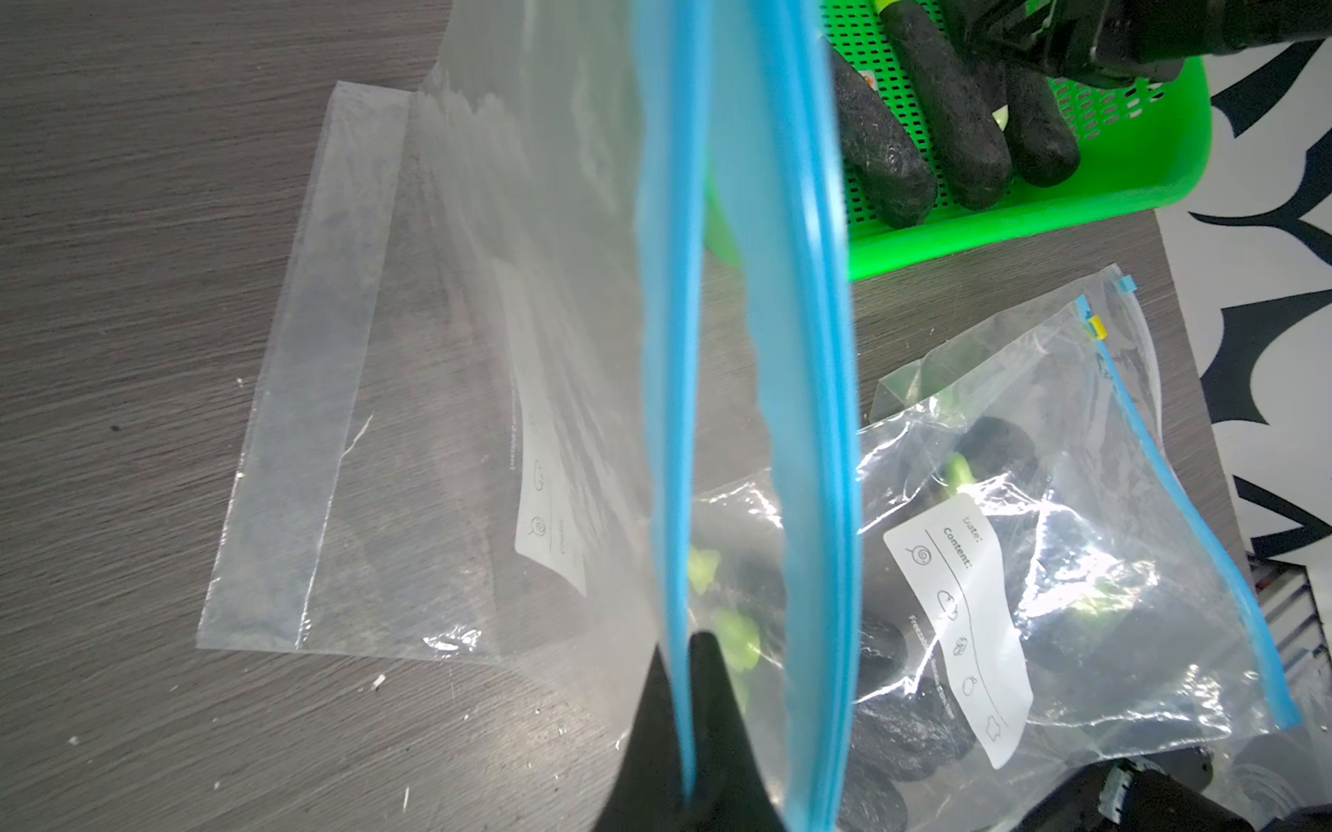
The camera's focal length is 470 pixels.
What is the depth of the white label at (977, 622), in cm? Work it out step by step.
True size: about 12.9 cm
Edges: (927, 510), (1024, 725)
Apparent size = sqrt((1024 - 927)^2 + (725 - 510)^2) = 236 px
Depth = focal length * true size / apparent size = 470 * 12.9 / 236 = 25.7 cm
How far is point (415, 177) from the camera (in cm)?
24.8
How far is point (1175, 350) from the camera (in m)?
0.428
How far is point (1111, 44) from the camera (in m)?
0.246
